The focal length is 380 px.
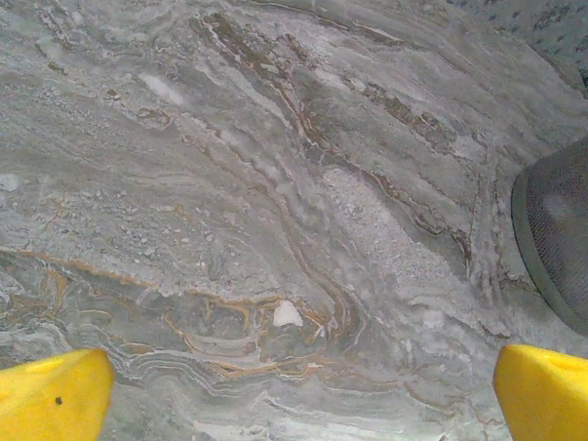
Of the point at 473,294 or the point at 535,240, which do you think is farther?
the point at 535,240

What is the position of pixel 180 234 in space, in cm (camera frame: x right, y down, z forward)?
(-7.1, 0.9, 24.0)

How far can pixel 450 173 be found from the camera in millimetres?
387

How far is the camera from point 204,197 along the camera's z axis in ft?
0.84

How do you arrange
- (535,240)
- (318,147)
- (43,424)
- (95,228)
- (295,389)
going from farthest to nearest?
(535,240)
(318,147)
(295,389)
(95,228)
(43,424)

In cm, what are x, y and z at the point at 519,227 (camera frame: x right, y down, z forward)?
(23.3, 0.8, 39.3)

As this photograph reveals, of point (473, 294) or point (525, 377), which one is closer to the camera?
point (525, 377)

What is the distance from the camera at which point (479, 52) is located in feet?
1.66

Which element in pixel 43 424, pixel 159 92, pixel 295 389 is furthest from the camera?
pixel 159 92

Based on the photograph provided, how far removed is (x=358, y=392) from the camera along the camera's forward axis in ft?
0.85

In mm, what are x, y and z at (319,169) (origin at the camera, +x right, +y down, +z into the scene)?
(20, -41, 310)

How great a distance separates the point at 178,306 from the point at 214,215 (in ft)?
0.21

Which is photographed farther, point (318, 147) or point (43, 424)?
point (318, 147)

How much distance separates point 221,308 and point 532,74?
0.58 m

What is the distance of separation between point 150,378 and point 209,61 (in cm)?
22.8

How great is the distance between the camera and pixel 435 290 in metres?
0.32

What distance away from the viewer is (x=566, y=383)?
0.07m

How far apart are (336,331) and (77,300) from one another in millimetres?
163

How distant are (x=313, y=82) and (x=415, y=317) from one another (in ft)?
0.72

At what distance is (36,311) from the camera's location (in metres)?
0.19

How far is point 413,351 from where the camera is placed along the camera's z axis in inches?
11.46

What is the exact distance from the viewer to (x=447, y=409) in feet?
0.94

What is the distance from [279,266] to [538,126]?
45.2 centimetres
